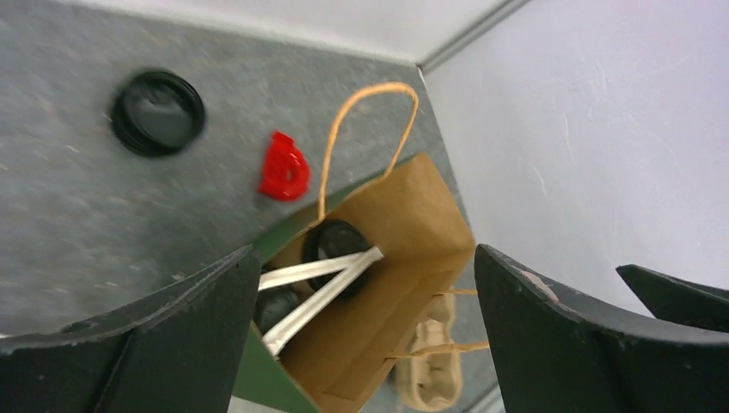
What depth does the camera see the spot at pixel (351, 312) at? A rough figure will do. I'd say 38 cm.
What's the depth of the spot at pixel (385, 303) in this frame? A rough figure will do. Depth: 35 cm.
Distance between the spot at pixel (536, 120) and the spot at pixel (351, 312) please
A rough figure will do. It comes to 58 cm.
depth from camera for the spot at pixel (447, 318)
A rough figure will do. Approximately 59 cm.
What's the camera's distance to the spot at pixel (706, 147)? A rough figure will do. 56 cm, roughly.
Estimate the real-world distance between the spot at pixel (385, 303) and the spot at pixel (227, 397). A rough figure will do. Looks like 25 cm.
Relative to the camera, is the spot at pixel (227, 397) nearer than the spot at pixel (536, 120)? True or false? True
